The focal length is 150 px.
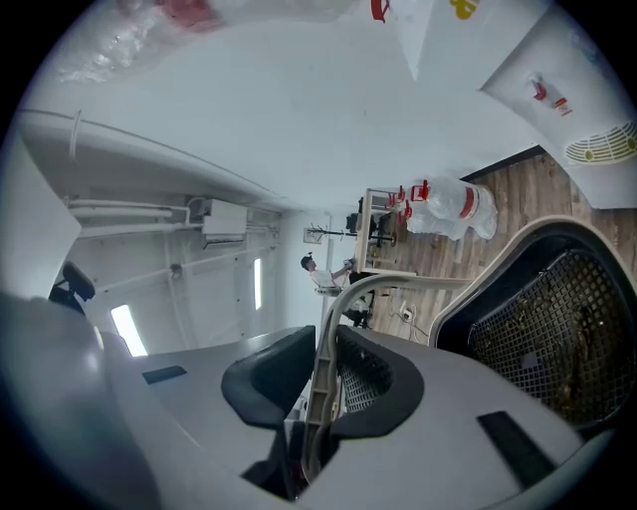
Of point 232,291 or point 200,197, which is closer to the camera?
point 200,197

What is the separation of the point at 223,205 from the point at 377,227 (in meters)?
2.999

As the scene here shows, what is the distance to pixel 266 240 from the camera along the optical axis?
369.6cm

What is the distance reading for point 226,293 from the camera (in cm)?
292.3

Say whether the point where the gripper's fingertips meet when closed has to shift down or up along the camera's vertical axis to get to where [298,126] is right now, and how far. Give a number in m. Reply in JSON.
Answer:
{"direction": "up", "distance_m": 0.653}

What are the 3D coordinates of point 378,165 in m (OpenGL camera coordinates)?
(0.402, 0.608, -0.953)

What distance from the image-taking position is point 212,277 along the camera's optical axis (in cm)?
255.5

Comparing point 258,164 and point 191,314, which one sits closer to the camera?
point 258,164

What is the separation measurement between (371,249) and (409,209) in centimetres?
257.3

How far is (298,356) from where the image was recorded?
8.1 cm

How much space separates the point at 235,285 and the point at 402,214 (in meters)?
3.529

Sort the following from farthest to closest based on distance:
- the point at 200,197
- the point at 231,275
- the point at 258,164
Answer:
1. the point at 231,275
2. the point at 200,197
3. the point at 258,164

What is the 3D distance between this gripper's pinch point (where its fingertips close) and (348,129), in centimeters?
80.6

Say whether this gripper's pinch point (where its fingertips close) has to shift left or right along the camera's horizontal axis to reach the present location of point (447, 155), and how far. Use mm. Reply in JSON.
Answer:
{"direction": "right", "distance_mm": 692}

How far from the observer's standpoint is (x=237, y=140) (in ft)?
2.378

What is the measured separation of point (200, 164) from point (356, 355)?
1728 millimetres

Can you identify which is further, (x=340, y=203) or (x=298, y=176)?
(x=340, y=203)

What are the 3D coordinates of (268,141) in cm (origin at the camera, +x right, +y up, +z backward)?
(-32.2, 65.5, -75.9)

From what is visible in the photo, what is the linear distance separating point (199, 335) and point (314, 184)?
132.48 inches

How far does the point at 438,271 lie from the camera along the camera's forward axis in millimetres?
1246

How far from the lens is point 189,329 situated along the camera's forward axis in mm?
2032

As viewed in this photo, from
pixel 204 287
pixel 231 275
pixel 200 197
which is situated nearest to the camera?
pixel 200 197

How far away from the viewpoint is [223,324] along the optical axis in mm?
2851

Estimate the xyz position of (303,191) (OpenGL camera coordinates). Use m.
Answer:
(-0.261, 0.822, -1.988)

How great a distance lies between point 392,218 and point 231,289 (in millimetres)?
3701

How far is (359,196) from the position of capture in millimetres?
1978

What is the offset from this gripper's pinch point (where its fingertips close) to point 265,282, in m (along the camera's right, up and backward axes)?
(-1.600, -0.823, -3.966)
